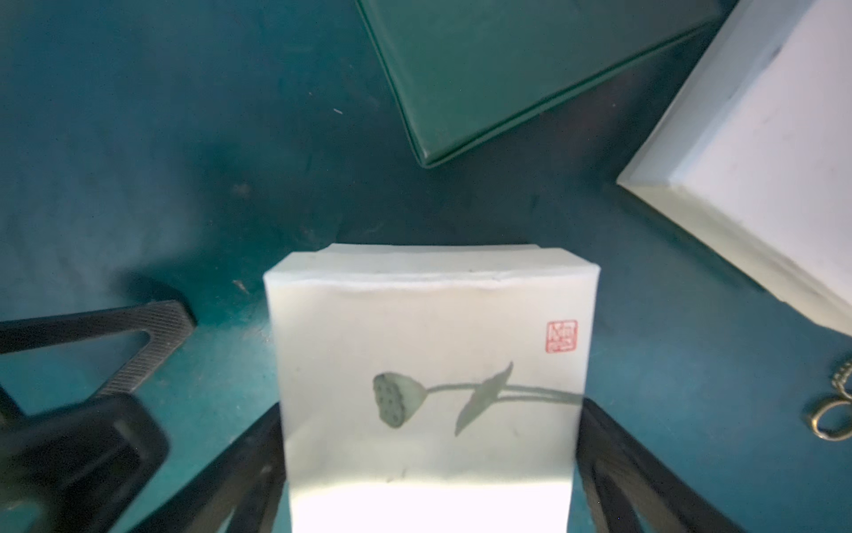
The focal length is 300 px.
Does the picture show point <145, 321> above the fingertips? Yep.
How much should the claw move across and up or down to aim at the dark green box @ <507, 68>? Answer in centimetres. Move the gripper 2.1 centimeters to the right and 9.4 centimeters up.
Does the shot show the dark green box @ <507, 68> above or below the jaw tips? The dark green box @ <507, 68> appears above the jaw tips in the shot.
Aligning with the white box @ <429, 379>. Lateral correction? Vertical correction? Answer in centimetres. Roughly 0.1 centimeters to the right and 2.5 centimeters up.
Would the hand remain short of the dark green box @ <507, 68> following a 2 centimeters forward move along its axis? Yep
